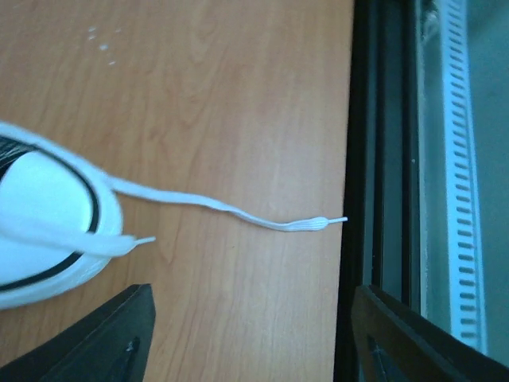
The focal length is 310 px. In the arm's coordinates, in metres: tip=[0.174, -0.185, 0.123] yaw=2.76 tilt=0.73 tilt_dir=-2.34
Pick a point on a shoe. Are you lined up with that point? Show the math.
Shoe: pixel (60, 211)
Where the gripper would land, going straight down: (198, 284)
Offset right in the image ≈ -0.075 m
Offset up in the image ≈ 0.038 m
Image right, in the arm's axes = (cos(yaw), sin(yaw)) = (cos(2.76), sin(2.76)) = (-0.928, 0.372)
Image up, in the arm's axes = (-sin(yaw), cos(yaw)) = (-0.372, -0.928)
Move = offset right × image right + offset up × image up = -0.075 × (-0.928, 0.372) + 0.038 × (-0.372, -0.928) = (0.055, -0.063) m
Goal = tip + move = (0.174, -0.185) + (0.055, -0.063) = (0.229, -0.248) m
Distance to move = √(0.055² + (-0.063)²) = 0.084 m
Lined up (within 0.02 m)? 0.084 ≥ 0.02, so no
